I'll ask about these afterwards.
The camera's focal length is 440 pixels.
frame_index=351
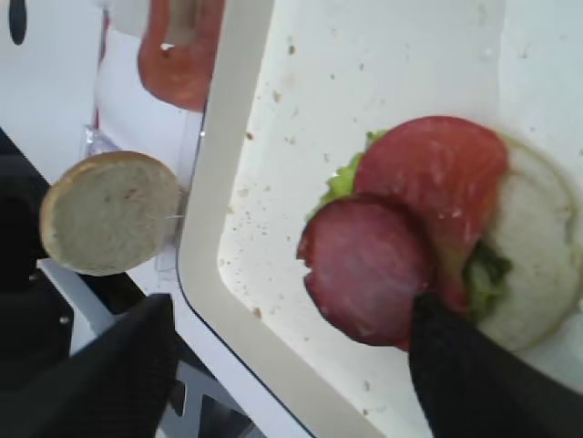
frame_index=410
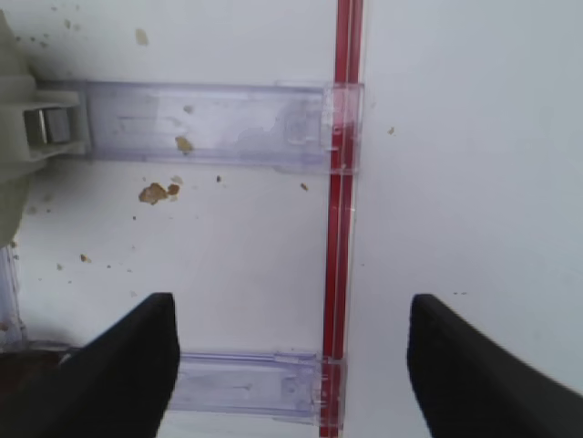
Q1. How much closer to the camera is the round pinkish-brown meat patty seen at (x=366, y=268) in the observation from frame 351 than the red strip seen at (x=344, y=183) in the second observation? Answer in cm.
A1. 3.6 centimetres

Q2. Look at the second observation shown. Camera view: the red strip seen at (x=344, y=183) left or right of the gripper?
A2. right

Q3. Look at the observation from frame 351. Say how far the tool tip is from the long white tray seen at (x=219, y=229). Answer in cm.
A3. ~16.3 centimetres

